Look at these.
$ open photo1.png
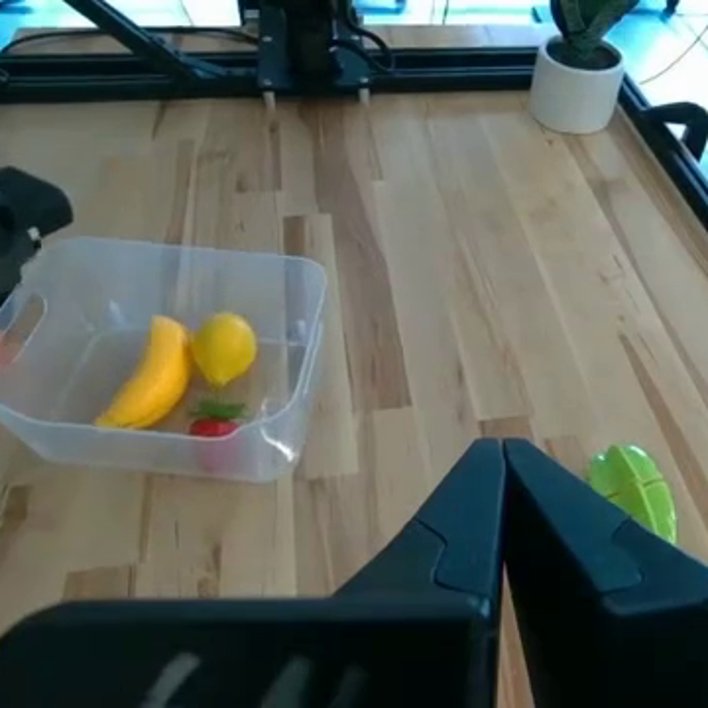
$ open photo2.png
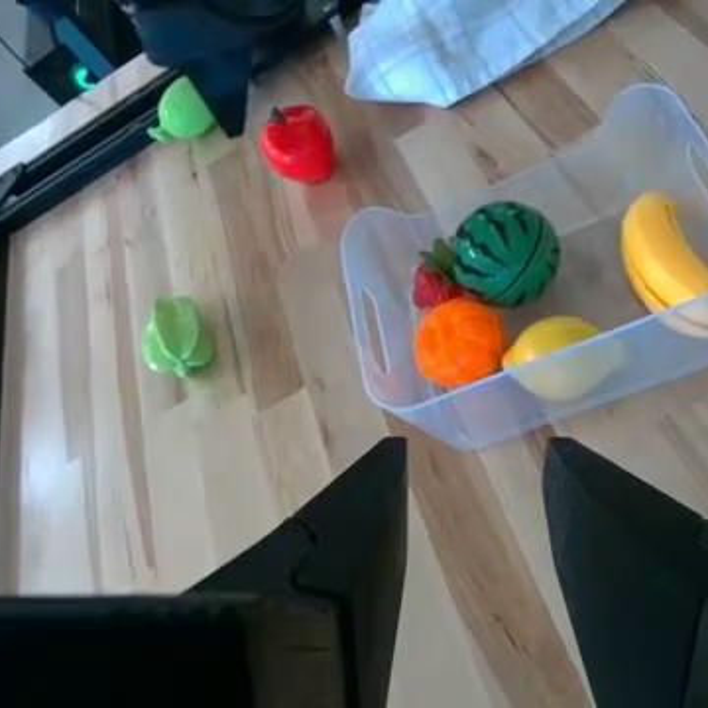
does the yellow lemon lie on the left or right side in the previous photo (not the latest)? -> Left.
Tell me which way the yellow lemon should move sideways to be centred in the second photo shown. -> Left.
